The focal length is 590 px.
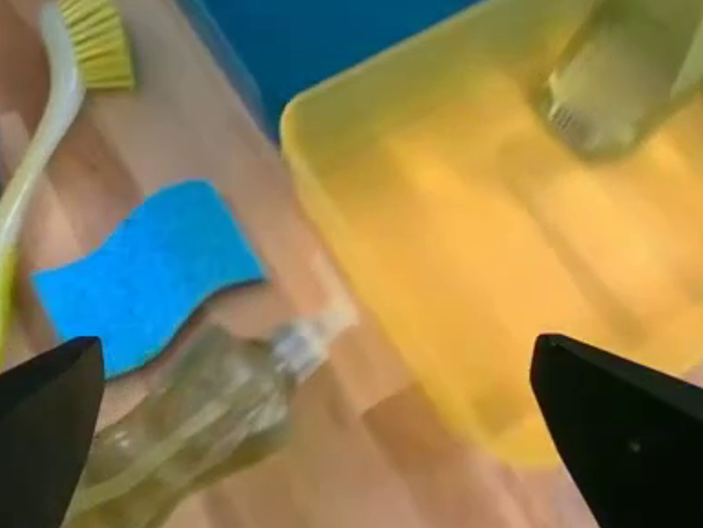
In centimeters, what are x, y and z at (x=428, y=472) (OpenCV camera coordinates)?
(3.5, 9.8, 28.6)

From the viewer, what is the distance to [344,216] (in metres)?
0.322

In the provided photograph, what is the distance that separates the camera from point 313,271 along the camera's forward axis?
31.1 cm

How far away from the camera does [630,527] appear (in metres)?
0.090

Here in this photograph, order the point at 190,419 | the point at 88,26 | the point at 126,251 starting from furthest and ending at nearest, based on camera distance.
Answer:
the point at 88,26
the point at 126,251
the point at 190,419

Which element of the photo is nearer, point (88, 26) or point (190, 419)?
point (190, 419)

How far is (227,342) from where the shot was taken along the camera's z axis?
9.63 inches

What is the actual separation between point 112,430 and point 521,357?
0.650ft

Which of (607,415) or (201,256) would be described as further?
(201,256)

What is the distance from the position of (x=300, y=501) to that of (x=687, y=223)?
0.823 feet

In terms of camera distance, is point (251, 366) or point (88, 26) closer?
point (251, 366)

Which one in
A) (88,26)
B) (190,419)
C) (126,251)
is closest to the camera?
(190,419)

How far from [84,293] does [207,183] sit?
0.276ft

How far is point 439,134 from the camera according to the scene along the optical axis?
344 mm

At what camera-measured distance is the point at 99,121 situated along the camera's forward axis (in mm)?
324

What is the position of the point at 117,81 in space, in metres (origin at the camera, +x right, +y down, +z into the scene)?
(-0.135, -0.106, 0.325)

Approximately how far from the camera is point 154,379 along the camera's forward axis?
0.284m

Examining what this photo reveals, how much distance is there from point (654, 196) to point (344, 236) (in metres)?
0.181

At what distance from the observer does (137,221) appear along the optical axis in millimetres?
281

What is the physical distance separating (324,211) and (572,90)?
149mm

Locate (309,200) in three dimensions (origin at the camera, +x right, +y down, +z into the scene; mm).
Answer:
(-22, -32, 297)

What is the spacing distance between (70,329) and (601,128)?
0.287m

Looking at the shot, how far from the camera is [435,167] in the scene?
33.7 centimetres
